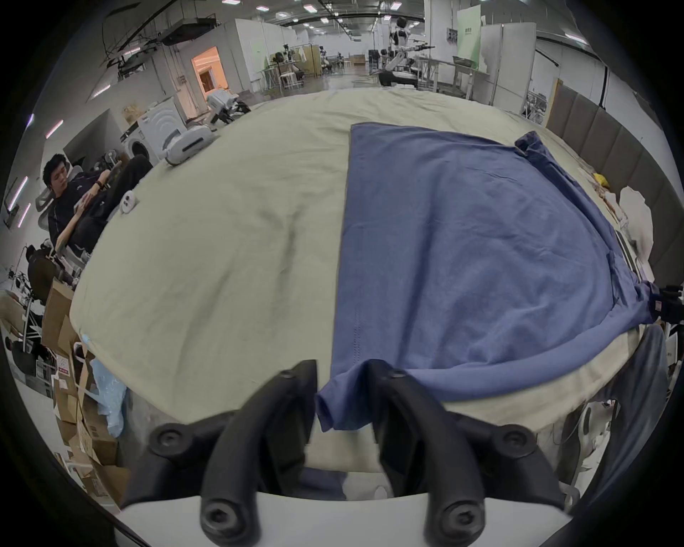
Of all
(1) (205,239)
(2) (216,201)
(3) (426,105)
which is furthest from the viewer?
(3) (426,105)

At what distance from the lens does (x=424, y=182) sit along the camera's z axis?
23.4 centimetres

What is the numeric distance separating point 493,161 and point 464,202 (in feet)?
0.584

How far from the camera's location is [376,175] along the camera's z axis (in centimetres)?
25.1

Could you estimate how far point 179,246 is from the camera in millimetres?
227

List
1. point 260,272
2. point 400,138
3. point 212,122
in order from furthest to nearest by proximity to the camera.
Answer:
point 212,122 → point 400,138 → point 260,272

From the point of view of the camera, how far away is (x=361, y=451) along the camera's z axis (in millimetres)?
113

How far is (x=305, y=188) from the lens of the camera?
0.820 feet

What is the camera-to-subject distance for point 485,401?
4.77 inches

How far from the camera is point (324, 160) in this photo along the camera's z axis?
283 millimetres

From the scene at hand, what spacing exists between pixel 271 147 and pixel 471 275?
40.7 cm

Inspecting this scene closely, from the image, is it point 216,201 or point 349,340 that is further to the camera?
point 216,201

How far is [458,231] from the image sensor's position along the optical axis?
0.197m

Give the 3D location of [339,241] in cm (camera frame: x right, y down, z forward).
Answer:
(-0.3, -3.2, 20.0)

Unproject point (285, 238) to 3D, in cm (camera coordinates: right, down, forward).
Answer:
(-6.1, -3.8, 20.9)

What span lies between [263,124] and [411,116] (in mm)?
413

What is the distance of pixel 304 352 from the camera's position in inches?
6.00

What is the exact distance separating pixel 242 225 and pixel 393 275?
0.190m

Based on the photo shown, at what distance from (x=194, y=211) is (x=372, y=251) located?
29.4 cm

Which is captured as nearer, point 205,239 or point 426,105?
point 205,239

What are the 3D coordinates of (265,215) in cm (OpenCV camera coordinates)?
(-9.4, -7.3, 23.1)

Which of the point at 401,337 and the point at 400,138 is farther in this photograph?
the point at 400,138

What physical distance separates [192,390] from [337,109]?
26.50 inches
